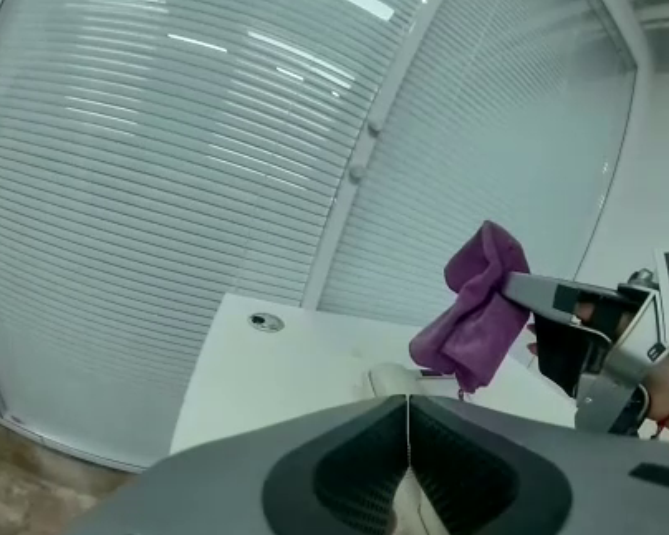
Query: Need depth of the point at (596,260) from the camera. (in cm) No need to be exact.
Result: 68
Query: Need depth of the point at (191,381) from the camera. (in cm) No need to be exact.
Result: 30
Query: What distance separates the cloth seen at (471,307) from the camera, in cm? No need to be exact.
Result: 19
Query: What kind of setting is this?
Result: It is an indoor space with a white table beside glass panels with closed blinds.
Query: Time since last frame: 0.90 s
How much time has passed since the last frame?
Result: 0.90 s
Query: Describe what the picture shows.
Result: A gripper in the foreground reaches over a white table while another gripper on the right holds a crumpled purple cloth, with blinds behind glass in the background.
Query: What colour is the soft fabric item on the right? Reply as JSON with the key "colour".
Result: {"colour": "purple"}
